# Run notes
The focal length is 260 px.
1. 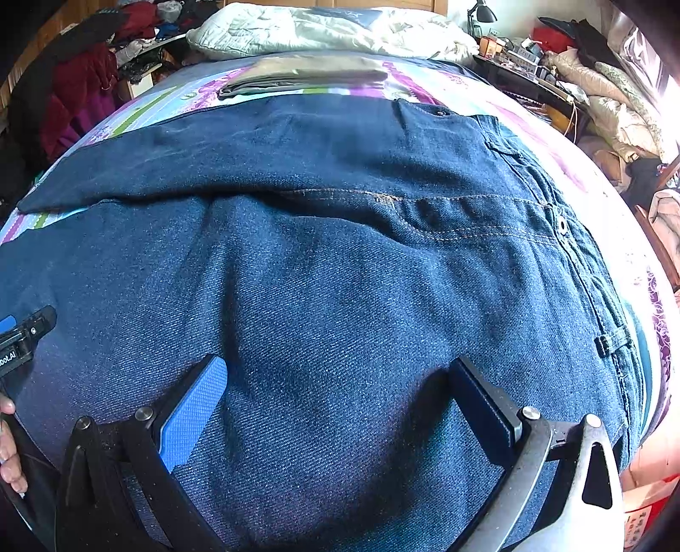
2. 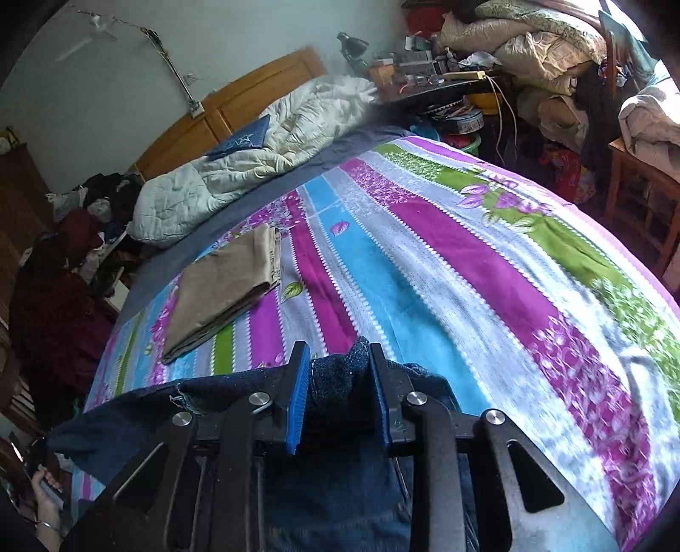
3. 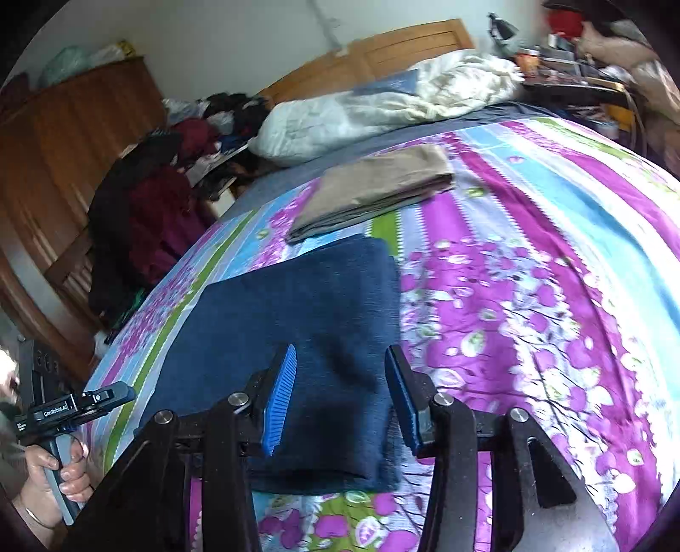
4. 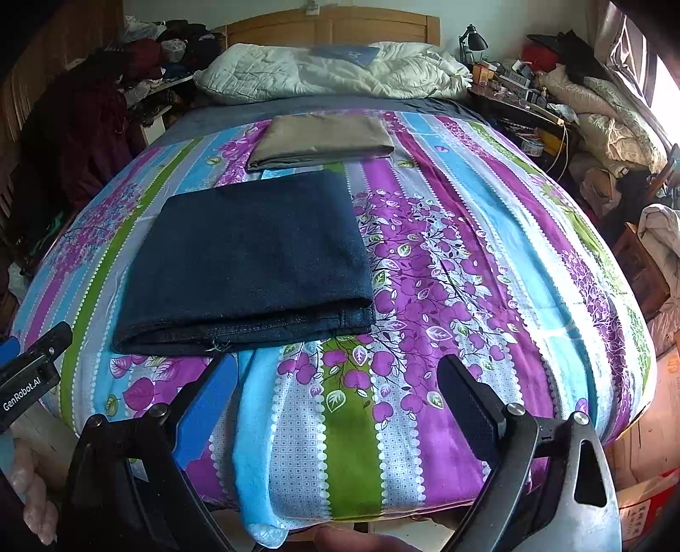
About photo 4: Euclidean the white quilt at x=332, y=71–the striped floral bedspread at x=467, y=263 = 1164 millimetres
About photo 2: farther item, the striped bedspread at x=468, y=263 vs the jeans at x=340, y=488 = the striped bedspread
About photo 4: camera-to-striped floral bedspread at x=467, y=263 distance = 340 millimetres
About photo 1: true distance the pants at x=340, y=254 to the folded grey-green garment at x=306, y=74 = 418 millimetres
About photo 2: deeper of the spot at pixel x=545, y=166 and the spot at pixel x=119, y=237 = the spot at pixel x=119, y=237
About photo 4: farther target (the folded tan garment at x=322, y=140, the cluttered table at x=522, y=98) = the cluttered table
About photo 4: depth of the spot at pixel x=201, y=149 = 664 millimetres
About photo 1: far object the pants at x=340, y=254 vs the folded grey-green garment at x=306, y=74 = the folded grey-green garment
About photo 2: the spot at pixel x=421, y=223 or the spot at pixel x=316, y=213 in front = the spot at pixel x=421, y=223
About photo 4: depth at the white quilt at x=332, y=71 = 942 millimetres
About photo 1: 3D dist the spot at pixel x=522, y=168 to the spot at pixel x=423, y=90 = 339 millimetres
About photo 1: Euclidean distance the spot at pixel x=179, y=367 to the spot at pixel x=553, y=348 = 196 millimetres
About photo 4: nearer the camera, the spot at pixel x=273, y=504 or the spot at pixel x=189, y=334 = the spot at pixel x=273, y=504
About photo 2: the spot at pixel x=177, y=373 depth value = 423 millimetres
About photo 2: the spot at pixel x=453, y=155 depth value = 520 millimetres
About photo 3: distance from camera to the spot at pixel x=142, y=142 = 1115 millimetres
